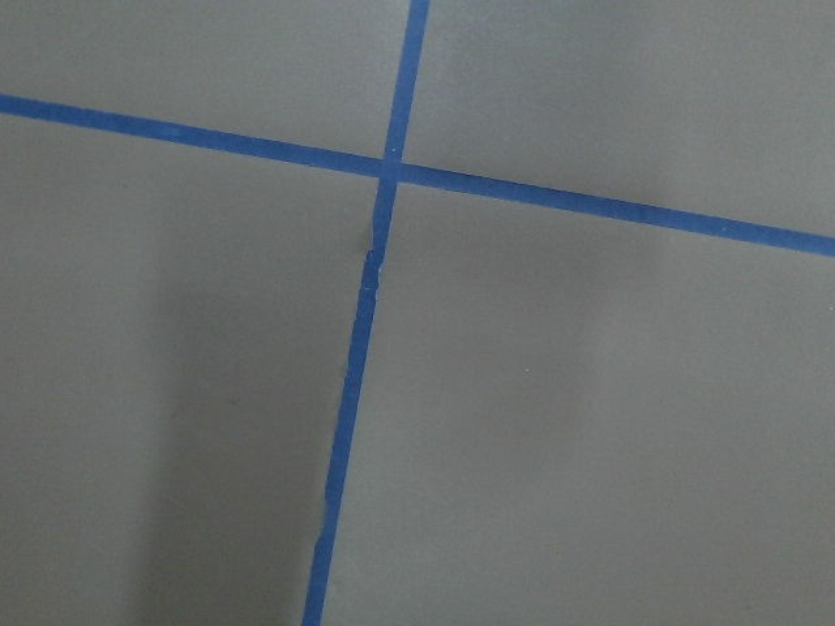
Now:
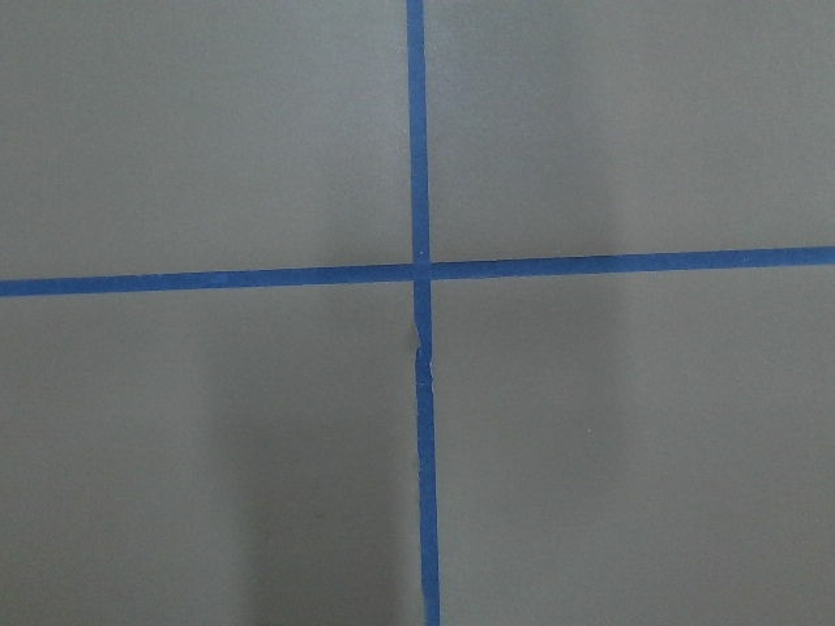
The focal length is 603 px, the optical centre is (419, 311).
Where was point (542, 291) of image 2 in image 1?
[511, 218]
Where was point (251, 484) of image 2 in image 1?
[166, 356]
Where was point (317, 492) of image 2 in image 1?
[235, 378]
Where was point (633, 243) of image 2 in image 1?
[616, 187]
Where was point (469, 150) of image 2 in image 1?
[467, 49]
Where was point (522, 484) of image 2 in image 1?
[447, 410]
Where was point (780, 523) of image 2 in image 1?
[692, 497]
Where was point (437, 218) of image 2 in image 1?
[418, 116]
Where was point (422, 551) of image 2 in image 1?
[331, 457]
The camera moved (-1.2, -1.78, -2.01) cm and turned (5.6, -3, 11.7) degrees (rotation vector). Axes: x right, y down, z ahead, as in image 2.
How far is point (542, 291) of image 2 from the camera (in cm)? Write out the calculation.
Match in image 1: (511, 218)
Lens distortion: small
With the camera's turn undone = (511, 218) rotated by (-5.6, 3, -11.7) degrees = (527, 257)
Shift in y = 257 - 291 = -34 px
Pixels from centre = 257 - 311 = -54 px
Depth = (focal length * move down - pixels from centre * move ahead) / shift = (603 * (-1.78) - (-54) * (-2.01)) / (-34) = (-1073.34 - 108.54) / (-34) = -1181.88 / (-34) = 34.8 cm
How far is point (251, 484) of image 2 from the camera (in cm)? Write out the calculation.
Match in image 1: (166, 356)
Lens distortion: small
With the camera's turn undone = (166, 356) rotated by (-5.6, 3, -11.7) degrees = (219, 461)
Shift in x = 219 - 251 = -32 px
Pixels from centre = 219 - 419 = -200 px
Depth = (focal length * move right - pixels from centre * move ahead) / shift = (603 * (-1.2) - (-200) * (-2.01)) / (-32) = (-723.6 - 402) / (-32) = -1125.6 / (-32) = 35.2 cm
